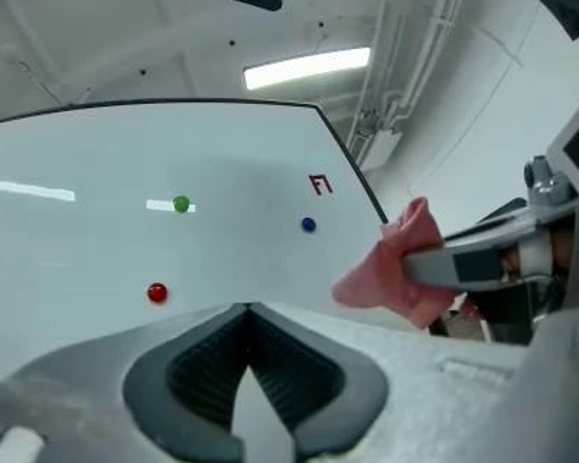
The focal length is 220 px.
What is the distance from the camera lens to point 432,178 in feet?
9.897

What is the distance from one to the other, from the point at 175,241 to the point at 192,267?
54mm

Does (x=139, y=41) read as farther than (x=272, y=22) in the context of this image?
No

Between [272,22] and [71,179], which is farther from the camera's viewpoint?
[272,22]

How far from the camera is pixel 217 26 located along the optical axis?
1.552 m

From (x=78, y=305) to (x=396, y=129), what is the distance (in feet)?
12.179

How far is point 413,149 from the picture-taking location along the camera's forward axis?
3122 mm

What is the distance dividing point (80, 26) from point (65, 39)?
0.763 ft

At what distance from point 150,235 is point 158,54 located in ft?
8.267

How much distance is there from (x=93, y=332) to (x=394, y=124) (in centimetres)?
359.3

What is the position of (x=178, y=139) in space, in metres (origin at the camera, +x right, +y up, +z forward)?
(-0.249, 0.208, 0.421)

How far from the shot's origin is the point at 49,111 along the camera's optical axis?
0.304 metres

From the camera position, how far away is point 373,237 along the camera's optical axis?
1.654 feet

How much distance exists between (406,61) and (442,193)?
73.56 inches

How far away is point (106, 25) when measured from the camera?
3.410 feet

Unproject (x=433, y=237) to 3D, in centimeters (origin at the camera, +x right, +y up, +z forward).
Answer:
(12.5, -0.8, 18.2)

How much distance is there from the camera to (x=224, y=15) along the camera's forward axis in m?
1.468

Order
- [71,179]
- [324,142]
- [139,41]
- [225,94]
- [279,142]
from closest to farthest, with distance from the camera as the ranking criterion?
[71,179]
[279,142]
[324,142]
[139,41]
[225,94]

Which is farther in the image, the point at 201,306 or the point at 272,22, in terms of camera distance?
the point at 272,22

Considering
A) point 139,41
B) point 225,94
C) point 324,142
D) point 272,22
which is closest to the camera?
point 324,142

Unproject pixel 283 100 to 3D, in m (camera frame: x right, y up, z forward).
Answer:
(-0.020, 1.767, 2.634)

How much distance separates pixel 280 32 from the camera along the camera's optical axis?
6.000 feet

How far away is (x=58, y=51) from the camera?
96.1 cm
